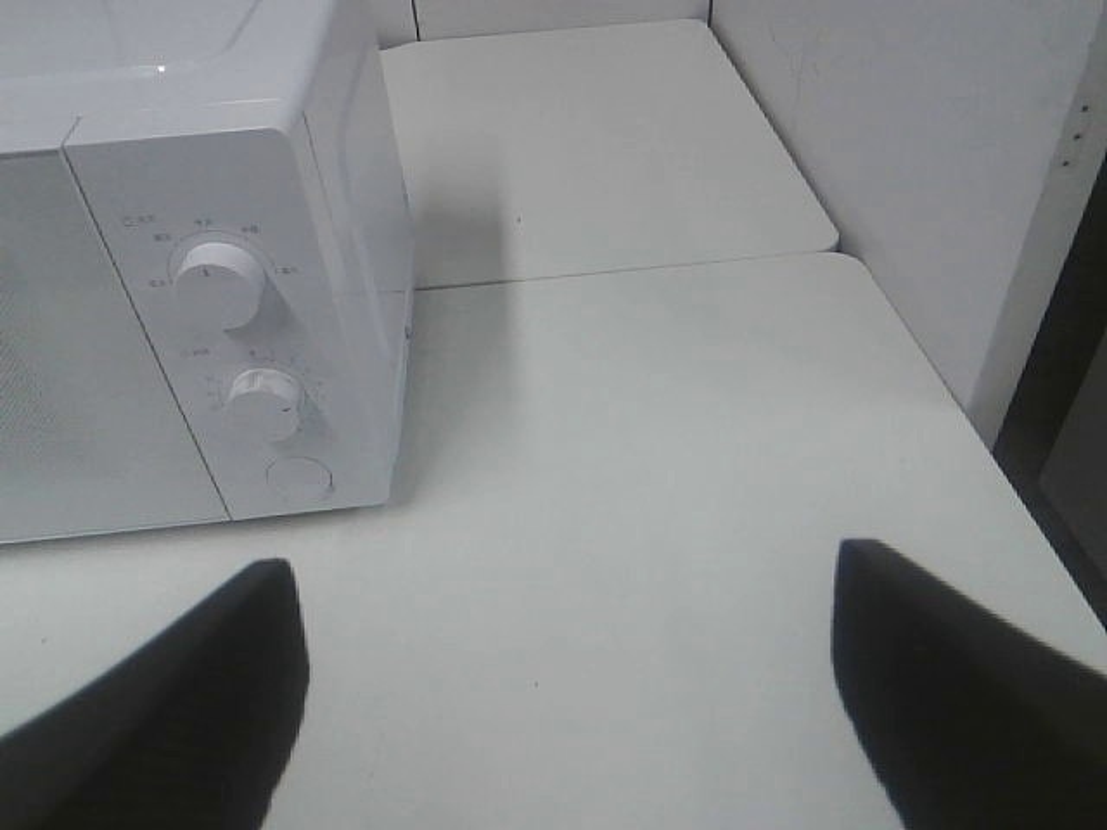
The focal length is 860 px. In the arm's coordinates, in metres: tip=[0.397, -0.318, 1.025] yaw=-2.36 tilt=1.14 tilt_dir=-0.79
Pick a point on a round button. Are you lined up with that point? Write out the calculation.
Round button: at (220, 277)
Where the gripper would land if lowered vertically: below the picture
Error right in the picture ≈ -0.142 m
Error up in the picture ≈ 0.246 m
Picture right, in the arm's axes = (cos(yaw), sin(yaw)) = (cos(-2.36), sin(-2.36)) = (-0.710, -0.704)
Picture up, in the arm's axes = (-sin(yaw), cos(yaw)) = (0.704, -0.710)
Move = error right × picture right + error up × picture up = -0.142 × (-0.710, -0.704) + 0.246 × (0.704, -0.710) = (0.274, -0.075) m
Target = tip + move = (0.397, -0.318) + (0.274, -0.075) = (0.671, -0.393) m
Length of the move = √(0.274² + (-0.075)²) = 0.284 m
Lined up (within 0.02 m)? 0.284 ≥ 0.02, so no
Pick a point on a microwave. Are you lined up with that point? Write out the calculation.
Microwave: at (204, 217)
Where the gripper would land if lowered vertically: below the picture
Error right in the picture ≈ -0.147 m
Error up in the picture ≈ 0.259 m
Picture right, in the arm's axes = (cos(yaw), sin(yaw)) = (cos(-2.36), sin(-2.36)) = (-0.710, -0.704)
Picture up, in the arm's axes = (-sin(yaw), cos(yaw)) = (0.704, -0.710)
Move = error right × picture right + error up × picture up = -0.147 × (-0.710, -0.704) + 0.259 × (0.704, -0.710) = (0.287, -0.080) m
Target = tip + move = (0.397, -0.318) + (0.287, -0.080) = (0.684, -0.398) m
Length of the move = √(0.287² + (-0.080)²) = 0.298 m
Lined up (within 0.02 m)? 0.298 ≥ 0.02, so no
